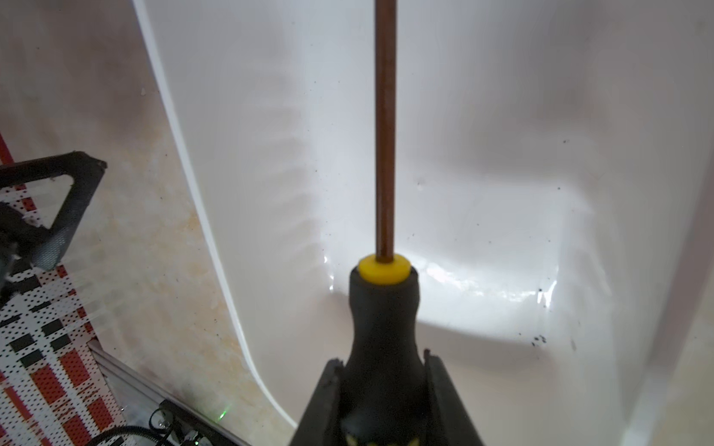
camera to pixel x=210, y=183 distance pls The z-distance from the camera to pixel x=210, y=183 is 13.1 cm.
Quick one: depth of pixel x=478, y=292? Seen from the camera, pixel x=478, y=292 lies at a depth of 14.8 cm.
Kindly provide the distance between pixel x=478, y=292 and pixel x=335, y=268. As the crow flies, pixel x=478, y=292 to pixel x=335, y=268 is 8.7 cm.
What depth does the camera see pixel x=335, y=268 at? From where the picture was taken, pixel x=335, y=268 is about 18.7 cm away.
